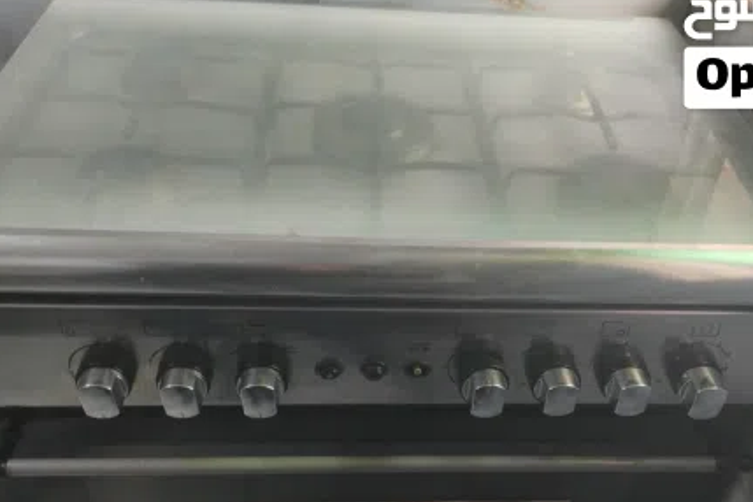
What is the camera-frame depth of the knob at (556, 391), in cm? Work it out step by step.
Edges: (557, 367), (557, 416)
Actual size across the view ≈ 4.8 cm
Size in pixels = 416 - 367 = 49 px
Focal length ≈ 780 px
Depth = focal length * actual size / size in pixels = 780 * 4.8 / 49 = 76.4 cm
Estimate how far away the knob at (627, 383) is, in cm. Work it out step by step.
Edges: (609, 340), (638, 415)
Actual size across the view ≈ 7.8 cm
Size in pixels = sqrt((638 - 609)^2 + (415 - 340)^2) = 80 px
Depth = focal length * actual size / size in pixels = 780 * 7.8 / 80 = 76.0 cm
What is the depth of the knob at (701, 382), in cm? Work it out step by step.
Edges: (688, 345), (712, 418)
Actual size across the view ≈ 7.7 cm
Size in pixels = sqrt((712 - 688)^2 + (418 - 345)^2) = 77 px
Depth = focal length * actual size / size in pixels = 780 * 7.7 / 77 = 78.0 cm
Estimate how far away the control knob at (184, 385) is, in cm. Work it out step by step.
Edges: (184, 341), (184, 419)
Actual size across the view ≈ 7.2 cm
Size in pixels = 419 - 341 = 78 px
Depth = focal length * actual size / size in pixels = 780 * 7.2 / 78 = 72.0 cm
